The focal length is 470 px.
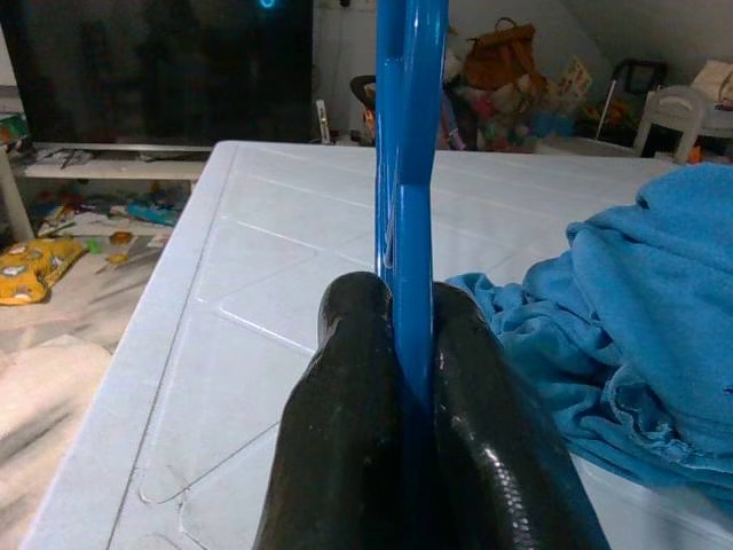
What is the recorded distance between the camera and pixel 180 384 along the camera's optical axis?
0.242 metres

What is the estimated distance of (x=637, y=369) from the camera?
0.193 meters

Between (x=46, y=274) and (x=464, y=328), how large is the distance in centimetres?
193.4

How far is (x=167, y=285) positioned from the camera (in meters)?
0.327

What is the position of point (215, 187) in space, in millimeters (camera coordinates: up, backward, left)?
(102, -522, 172)

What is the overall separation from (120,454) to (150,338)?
85mm

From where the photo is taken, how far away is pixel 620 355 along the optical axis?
206mm

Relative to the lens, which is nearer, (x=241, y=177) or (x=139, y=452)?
(x=139, y=452)

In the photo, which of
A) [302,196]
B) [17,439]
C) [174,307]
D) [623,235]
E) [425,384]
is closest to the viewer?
[425,384]

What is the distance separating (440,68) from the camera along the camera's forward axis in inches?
2.81

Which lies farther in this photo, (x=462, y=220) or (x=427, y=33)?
(x=462, y=220)

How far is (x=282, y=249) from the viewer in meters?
0.392

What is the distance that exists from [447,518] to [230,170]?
1.892 ft

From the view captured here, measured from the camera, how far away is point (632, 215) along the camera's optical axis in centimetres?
24.7

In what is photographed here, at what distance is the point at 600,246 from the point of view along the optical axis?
237mm

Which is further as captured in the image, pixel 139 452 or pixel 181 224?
pixel 181 224

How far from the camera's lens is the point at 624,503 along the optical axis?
19.5 cm

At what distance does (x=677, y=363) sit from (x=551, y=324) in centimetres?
5.4

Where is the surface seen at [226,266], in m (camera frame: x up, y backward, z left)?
(0.008, -0.358, 0.110)

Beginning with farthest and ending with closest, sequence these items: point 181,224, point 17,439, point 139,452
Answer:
point 17,439 > point 181,224 > point 139,452

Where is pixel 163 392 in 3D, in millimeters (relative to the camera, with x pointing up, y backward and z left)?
(-59, -236, 105)

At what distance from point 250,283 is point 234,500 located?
17.7 cm

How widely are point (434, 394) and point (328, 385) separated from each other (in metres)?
0.016
